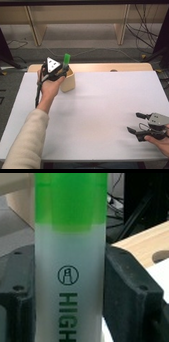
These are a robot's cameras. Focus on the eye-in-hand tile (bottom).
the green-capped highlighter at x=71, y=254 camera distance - 0.085 meters
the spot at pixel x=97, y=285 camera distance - 0.091 meters
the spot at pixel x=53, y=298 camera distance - 0.088 meters
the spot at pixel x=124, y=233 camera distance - 1.515 meters
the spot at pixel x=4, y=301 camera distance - 0.072 meters
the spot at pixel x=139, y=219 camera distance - 1.533 meters
